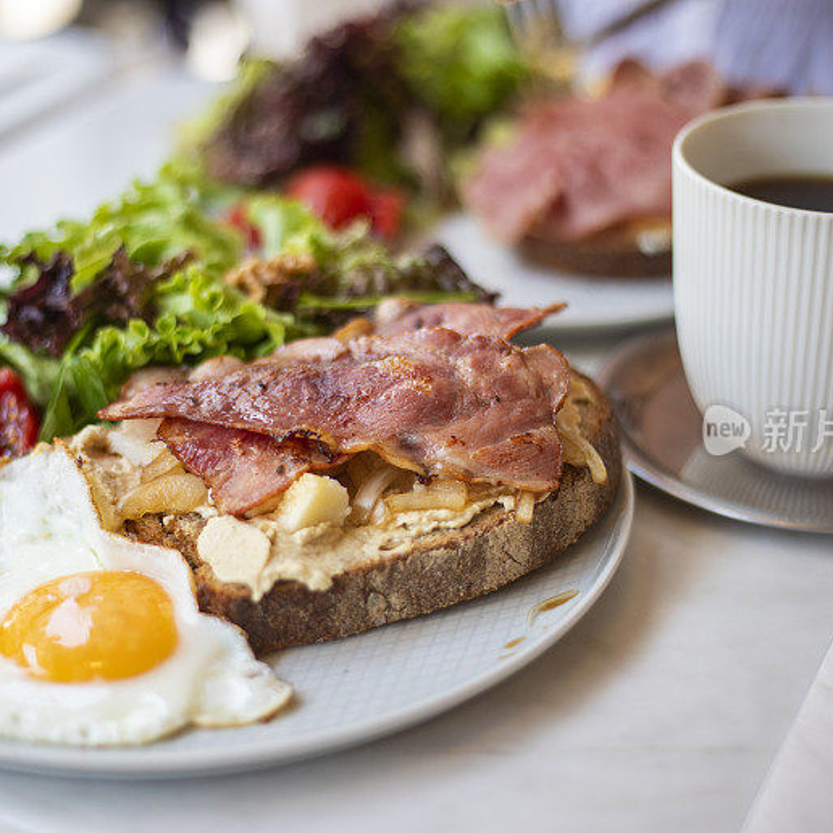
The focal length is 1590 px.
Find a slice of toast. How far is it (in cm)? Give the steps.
Location: (415, 564)
Opposite edges: (202, 607), (609, 501)
Span in pixels = √((609 - 202)² + (607 - 501)²) = 421 px
Actual span ≈ 10.2 cm
Depth = focal length · actual span / span in pixels = 1590 · 10.2 / 421 = 38.5 cm
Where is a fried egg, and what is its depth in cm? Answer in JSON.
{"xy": [18, 615], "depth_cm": 36.5}
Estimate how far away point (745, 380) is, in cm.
42.5
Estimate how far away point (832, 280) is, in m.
0.397
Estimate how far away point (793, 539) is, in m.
0.423
